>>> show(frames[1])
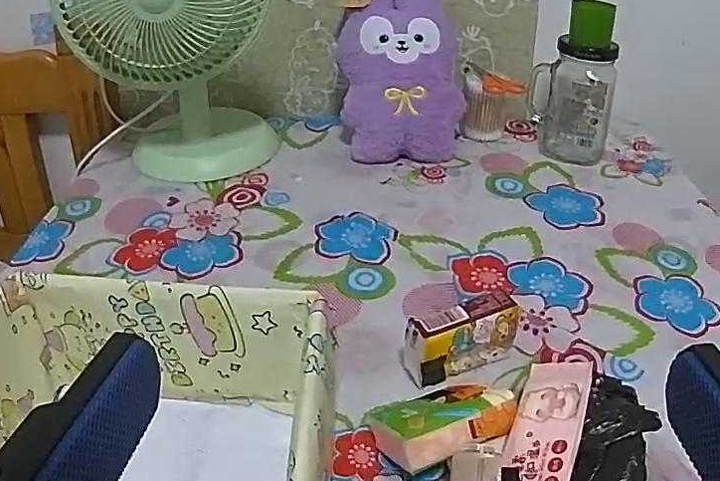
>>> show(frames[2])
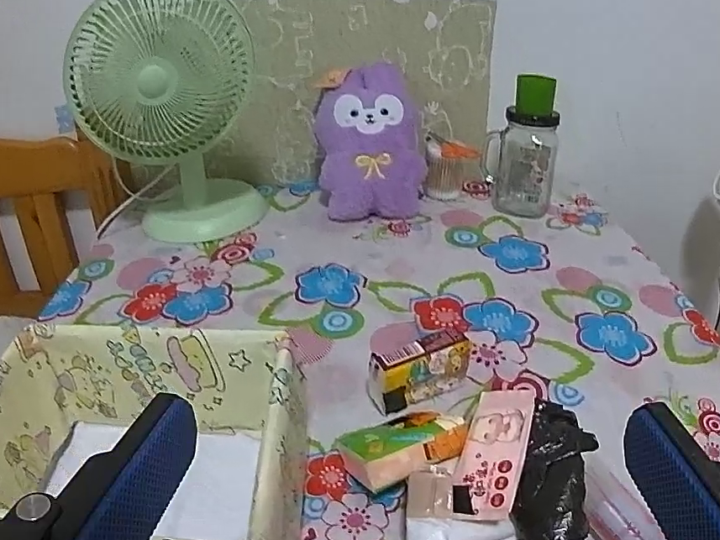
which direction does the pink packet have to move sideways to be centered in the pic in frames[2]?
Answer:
left
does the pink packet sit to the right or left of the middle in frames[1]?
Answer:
right
